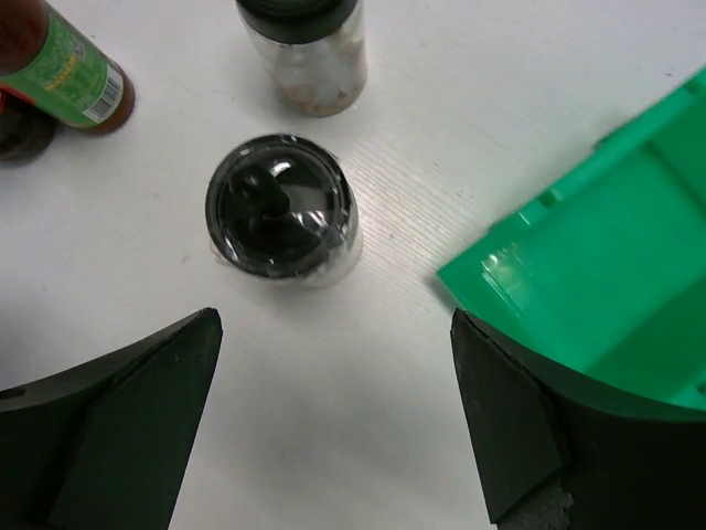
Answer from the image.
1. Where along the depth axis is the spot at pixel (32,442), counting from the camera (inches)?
2.5
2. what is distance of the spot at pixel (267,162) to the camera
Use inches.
7.0
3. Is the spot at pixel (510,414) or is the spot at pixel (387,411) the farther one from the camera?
spot at pixel (387,411)
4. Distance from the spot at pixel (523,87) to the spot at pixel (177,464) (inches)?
11.5
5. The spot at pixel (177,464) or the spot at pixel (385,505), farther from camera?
spot at pixel (385,505)
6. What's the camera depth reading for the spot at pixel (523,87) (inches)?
11.2
